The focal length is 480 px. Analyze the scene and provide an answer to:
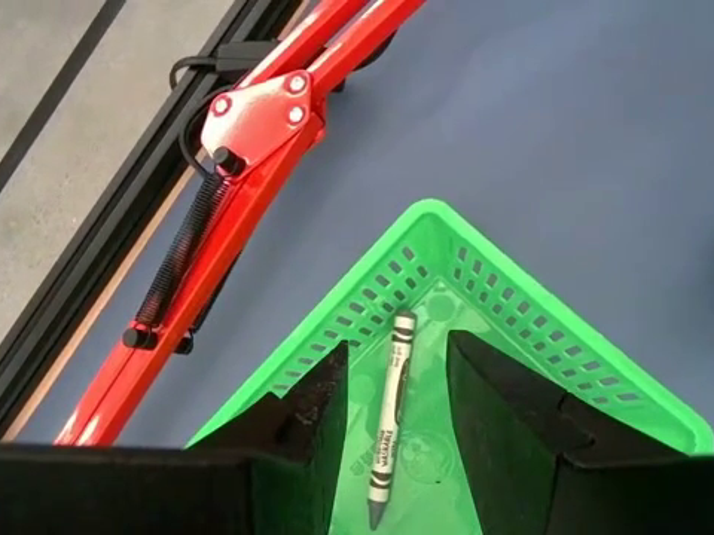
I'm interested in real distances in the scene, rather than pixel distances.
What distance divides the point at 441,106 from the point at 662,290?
0.125 metres

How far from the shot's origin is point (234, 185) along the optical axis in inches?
7.58

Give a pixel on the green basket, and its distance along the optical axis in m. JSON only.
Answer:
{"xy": [516, 321], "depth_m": 0.181}

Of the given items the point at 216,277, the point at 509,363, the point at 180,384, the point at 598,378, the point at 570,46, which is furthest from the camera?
the point at 180,384

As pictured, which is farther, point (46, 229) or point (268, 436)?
point (46, 229)

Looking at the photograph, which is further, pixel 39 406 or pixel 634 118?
pixel 39 406

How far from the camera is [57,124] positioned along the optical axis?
1459 mm

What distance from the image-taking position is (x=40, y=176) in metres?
1.440

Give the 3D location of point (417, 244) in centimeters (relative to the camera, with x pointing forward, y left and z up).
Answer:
(18.1, -2.2, 0.9)

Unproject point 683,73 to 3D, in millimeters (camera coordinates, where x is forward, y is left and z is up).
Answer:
(207, -138, 82)

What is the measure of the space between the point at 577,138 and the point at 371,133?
94 mm

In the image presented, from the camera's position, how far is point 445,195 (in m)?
0.224

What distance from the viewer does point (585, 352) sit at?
15.2 centimetres

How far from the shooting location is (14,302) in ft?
4.538

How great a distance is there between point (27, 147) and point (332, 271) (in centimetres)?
165.8

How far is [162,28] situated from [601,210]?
5.081 feet

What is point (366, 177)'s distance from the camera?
23.5 cm

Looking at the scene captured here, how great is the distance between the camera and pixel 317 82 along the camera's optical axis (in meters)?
0.193
